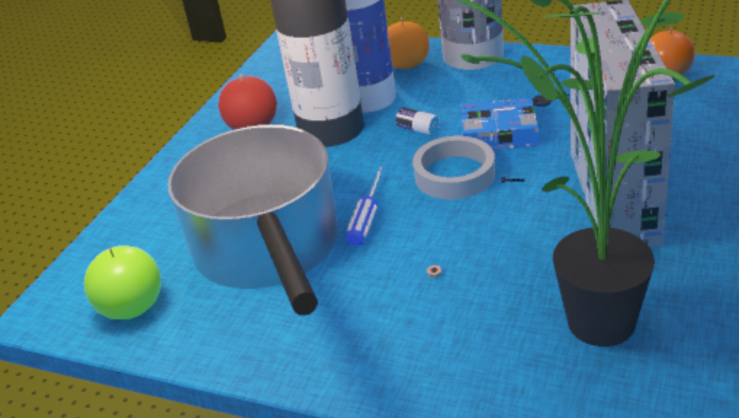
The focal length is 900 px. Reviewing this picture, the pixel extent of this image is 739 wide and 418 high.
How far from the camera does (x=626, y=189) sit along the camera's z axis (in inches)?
34.38

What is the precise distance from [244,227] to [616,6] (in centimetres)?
44.9

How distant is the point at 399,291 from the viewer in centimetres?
91.5

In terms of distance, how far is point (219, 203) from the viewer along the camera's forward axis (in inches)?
41.46

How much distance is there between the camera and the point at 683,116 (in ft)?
3.598

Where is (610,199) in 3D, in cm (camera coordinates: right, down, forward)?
(20.4, -0.8, 75.9)

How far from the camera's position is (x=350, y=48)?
1.094 meters

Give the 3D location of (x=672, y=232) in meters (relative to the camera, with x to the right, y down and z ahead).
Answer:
(0.315, 0.025, 0.931)

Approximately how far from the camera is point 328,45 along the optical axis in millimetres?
1062

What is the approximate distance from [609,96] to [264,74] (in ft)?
2.091

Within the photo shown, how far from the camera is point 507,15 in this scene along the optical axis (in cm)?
282.9

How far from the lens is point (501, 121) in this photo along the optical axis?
42.89 inches

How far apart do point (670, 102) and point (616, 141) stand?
14.7cm

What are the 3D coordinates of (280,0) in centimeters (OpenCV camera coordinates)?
(-10.2, -24.0, 103.2)

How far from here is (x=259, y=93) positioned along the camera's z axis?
3.784 feet
